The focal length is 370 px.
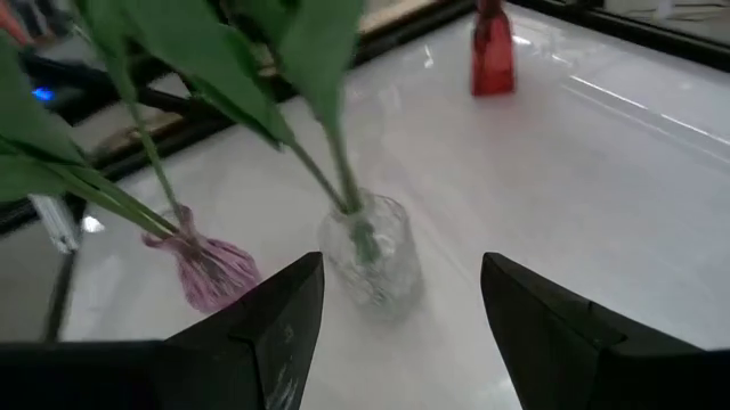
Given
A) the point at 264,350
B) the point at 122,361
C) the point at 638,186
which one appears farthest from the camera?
the point at 638,186

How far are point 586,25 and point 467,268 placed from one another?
1.358 feet

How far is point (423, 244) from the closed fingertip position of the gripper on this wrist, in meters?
0.230

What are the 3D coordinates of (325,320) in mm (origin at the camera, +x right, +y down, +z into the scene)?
(-37, 96, 309)

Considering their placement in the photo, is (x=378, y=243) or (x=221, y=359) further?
(x=378, y=243)

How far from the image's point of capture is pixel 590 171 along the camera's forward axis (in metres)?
0.343

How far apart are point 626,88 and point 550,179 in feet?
0.535

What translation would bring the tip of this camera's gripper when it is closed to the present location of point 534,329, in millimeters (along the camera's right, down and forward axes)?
(24, 7, -32)

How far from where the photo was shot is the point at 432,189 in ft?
1.232

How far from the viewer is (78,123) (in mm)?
694

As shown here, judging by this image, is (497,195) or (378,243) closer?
(378,243)

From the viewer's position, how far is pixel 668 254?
0.274 meters

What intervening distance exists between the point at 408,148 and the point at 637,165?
0.222m

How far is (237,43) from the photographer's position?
110 millimetres

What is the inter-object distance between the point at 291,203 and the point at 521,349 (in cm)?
35.6

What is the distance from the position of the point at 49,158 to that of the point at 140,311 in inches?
9.62

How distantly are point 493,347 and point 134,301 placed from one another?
0.349 m

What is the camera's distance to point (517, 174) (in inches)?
14.22

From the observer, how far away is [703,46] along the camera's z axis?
38.8 centimetres

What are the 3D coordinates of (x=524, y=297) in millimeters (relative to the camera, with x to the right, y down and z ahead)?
(34, 20, 80)

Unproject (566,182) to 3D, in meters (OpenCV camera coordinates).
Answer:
(0.183, -0.022, 0.341)

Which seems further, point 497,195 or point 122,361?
point 497,195

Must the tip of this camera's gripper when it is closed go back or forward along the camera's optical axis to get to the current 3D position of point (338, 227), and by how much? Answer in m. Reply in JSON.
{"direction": "forward", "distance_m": 0.134}

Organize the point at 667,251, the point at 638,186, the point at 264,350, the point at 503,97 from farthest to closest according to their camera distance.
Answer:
1. the point at 503,97
2. the point at 638,186
3. the point at 667,251
4. the point at 264,350

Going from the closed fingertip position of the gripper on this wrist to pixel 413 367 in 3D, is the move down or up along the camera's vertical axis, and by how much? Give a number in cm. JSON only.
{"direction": "down", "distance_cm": 9.9}

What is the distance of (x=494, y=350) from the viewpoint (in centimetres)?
26.2

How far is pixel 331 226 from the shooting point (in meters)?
0.250
